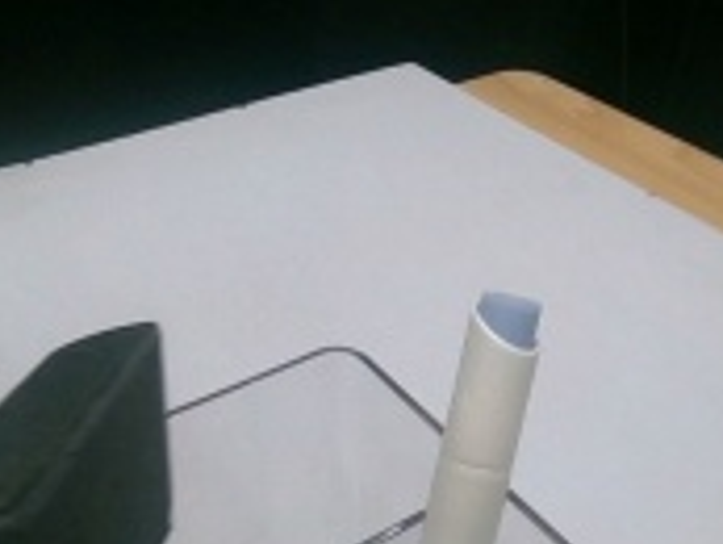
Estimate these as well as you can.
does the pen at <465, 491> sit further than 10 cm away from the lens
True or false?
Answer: true
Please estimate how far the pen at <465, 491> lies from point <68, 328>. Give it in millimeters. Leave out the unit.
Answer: 247
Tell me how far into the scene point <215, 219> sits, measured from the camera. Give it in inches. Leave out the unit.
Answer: 17.2
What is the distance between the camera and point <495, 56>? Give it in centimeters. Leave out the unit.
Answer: 134.8
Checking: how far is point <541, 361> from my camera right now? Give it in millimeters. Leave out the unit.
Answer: 354
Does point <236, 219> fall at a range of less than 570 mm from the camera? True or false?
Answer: true
